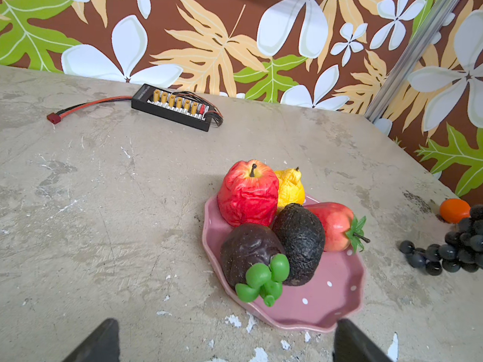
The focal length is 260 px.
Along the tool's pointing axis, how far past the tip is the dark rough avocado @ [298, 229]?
Approximately 5.9 inches.
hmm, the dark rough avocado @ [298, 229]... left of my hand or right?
Pretty sure it's right.
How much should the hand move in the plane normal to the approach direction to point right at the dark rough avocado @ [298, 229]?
Shift 2.8 inches right and 2.4 inches down.
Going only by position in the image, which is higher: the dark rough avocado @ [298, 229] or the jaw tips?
The dark rough avocado @ [298, 229] is higher in the image.
